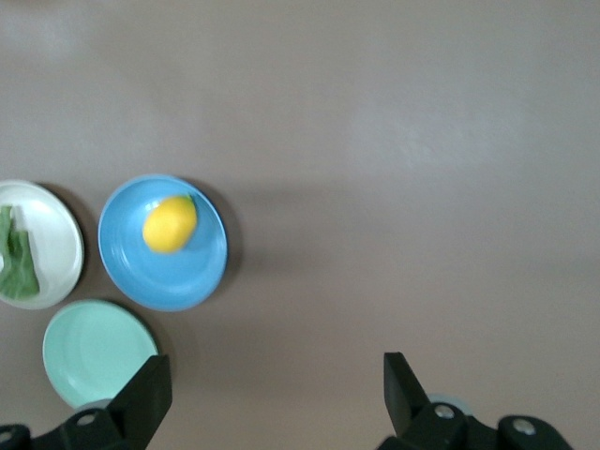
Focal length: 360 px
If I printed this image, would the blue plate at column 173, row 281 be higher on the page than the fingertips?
Yes.
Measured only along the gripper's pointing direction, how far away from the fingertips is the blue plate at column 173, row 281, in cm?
Roughly 39.0 centimetres.
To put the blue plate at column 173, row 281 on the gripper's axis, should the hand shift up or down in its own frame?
Down.
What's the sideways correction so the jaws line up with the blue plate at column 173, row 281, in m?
Left: 0.183 metres.
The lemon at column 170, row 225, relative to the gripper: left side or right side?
Left.
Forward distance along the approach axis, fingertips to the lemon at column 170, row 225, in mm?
Roughly 333 millimetres.
